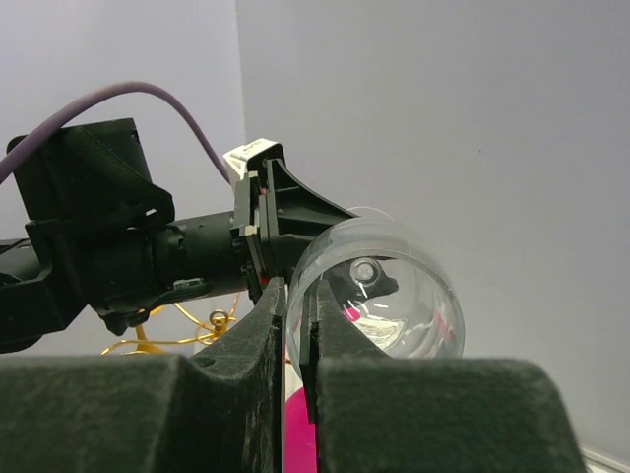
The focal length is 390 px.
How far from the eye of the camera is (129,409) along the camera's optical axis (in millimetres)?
31

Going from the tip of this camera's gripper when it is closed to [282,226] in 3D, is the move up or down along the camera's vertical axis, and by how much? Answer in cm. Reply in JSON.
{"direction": "up", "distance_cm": 2.5}

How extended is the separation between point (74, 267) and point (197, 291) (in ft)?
0.248

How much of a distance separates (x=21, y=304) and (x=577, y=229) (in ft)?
2.270

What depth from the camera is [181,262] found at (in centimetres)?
25.0

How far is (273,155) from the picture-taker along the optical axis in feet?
1.086

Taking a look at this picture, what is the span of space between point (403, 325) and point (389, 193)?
62.1 cm

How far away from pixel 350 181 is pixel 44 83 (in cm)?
56.7

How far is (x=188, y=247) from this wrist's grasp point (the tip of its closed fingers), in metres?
0.127

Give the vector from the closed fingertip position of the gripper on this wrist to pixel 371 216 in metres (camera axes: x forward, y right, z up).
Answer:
(0.669, 0.122, 0.064)

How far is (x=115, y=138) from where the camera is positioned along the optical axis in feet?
0.745

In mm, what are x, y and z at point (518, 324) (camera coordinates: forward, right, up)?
(692, 362, -155)

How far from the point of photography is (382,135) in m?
0.754

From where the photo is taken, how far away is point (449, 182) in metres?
0.701

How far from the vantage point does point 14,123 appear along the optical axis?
597mm

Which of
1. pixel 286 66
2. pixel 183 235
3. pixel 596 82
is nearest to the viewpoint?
pixel 183 235

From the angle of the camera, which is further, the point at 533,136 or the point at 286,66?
the point at 286,66

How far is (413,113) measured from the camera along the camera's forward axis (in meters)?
0.705

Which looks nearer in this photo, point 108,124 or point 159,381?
point 159,381

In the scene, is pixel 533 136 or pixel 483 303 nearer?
pixel 533 136

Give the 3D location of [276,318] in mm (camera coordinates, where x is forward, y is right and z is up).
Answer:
(102, -11, -21)

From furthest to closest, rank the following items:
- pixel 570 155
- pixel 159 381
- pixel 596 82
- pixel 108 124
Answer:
1. pixel 570 155
2. pixel 596 82
3. pixel 108 124
4. pixel 159 381

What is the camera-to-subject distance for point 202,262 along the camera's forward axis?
0.820ft

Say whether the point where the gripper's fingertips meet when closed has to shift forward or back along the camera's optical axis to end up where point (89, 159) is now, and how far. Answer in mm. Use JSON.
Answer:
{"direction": "forward", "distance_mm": 71}

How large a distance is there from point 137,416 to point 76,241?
9.71 inches

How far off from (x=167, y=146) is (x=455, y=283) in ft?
2.126

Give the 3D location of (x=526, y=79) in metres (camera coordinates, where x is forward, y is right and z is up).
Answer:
(0.587, 0.320, 0.243)
